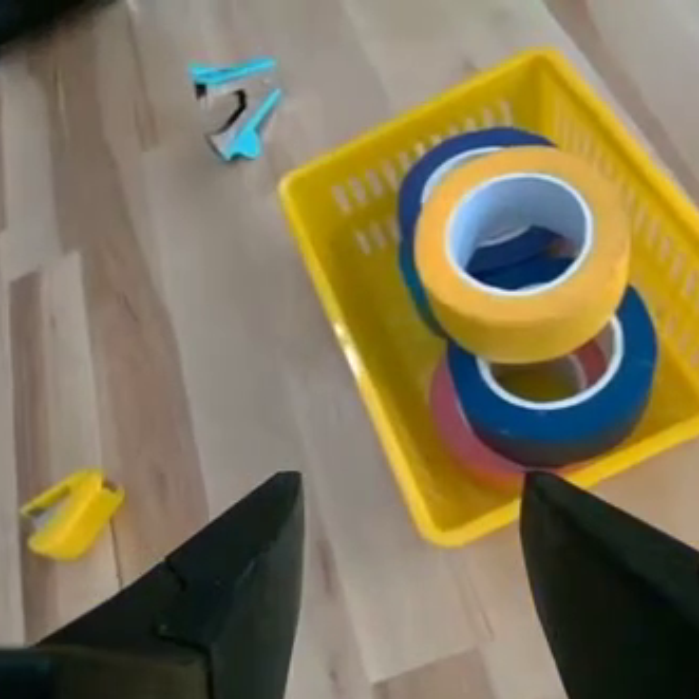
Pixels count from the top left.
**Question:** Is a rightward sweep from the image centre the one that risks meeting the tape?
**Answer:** yes

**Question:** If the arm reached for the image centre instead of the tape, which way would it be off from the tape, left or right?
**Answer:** left

